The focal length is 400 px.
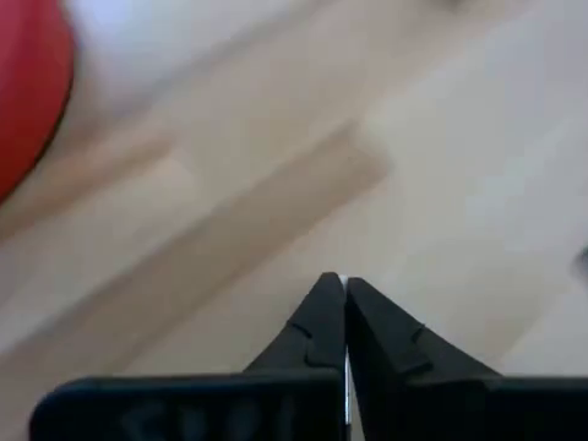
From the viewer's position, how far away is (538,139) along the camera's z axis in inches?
5.54

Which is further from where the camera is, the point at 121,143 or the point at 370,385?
the point at 121,143

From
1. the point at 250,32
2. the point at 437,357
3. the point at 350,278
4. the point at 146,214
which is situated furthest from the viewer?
the point at 250,32

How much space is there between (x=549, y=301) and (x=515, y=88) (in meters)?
0.080

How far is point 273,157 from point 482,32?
0.326ft

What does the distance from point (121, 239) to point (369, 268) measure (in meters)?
0.076

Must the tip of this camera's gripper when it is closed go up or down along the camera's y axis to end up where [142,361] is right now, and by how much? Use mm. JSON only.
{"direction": "down", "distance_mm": 20}

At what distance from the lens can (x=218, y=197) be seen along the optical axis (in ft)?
0.417

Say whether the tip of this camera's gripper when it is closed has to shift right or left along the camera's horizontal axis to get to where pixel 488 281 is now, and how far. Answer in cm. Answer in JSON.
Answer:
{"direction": "right", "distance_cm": 4.7}

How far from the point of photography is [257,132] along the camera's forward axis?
135mm

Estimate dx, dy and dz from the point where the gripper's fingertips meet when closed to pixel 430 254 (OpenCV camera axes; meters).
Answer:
(0.029, -0.009, 0.017)

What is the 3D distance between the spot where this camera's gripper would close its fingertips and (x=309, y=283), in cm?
1.6

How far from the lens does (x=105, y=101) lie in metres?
0.135

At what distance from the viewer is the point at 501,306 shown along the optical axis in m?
0.122

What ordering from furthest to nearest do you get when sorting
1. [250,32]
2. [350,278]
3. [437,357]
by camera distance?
[250,32] → [350,278] → [437,357]

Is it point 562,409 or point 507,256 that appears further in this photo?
point 507,256

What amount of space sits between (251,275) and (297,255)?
0.015 metres

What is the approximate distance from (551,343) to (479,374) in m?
0.084

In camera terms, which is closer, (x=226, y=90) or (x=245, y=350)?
(x=245, y=350)

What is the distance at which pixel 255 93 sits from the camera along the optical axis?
0.456ft

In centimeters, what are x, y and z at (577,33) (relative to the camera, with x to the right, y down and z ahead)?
(11.6, -7.7, 15.7)

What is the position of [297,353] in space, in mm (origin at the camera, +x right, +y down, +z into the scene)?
(1, 22, 64)

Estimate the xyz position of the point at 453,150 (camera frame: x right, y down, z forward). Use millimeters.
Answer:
(56, -25, 137)

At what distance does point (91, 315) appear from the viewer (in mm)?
115

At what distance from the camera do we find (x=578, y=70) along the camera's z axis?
15.1 cm

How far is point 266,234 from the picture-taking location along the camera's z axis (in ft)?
0.409

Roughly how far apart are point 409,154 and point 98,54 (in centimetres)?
11.3
